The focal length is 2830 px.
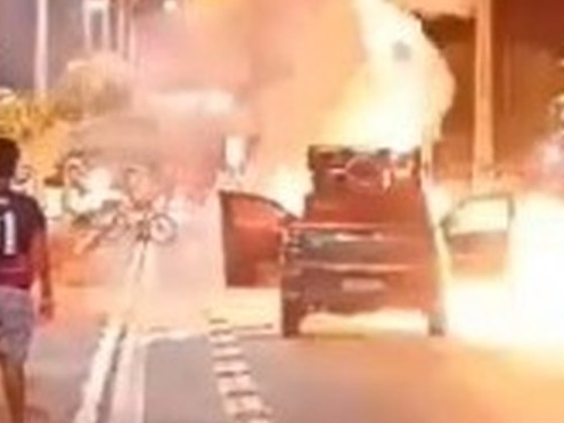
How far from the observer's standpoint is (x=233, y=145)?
74.2 metres

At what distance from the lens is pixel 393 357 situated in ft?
88.4

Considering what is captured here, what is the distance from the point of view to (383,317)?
1311 inches

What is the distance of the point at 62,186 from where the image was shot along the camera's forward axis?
2557 inches

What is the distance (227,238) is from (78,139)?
41.3 meters

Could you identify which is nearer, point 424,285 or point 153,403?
point 153,403

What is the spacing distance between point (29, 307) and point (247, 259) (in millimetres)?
19940

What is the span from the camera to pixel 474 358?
87.8 feet

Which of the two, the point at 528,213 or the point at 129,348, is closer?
the point at 129,348

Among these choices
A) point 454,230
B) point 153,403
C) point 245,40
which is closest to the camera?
point 153,403

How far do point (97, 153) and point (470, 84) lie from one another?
17287 millimetres

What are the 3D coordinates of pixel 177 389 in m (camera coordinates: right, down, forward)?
(-0.87, 1.48, 23.50)

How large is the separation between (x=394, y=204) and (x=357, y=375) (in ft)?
21.0

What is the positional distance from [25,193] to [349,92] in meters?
42.5

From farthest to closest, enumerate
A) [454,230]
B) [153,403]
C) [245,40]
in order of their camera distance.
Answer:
[245,40], [454,230], [153,403]

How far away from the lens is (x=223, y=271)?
42093 mm

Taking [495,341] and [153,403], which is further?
[495,341]

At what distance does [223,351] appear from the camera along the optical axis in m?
27.9

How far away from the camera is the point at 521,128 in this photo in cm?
7852

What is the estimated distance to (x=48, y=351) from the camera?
26.5m

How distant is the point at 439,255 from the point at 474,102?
22.8m

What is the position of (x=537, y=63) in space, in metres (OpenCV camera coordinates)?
(6.81, -3.95, 75.37)

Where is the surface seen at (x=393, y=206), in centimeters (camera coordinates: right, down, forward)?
(121, -5, 3072)
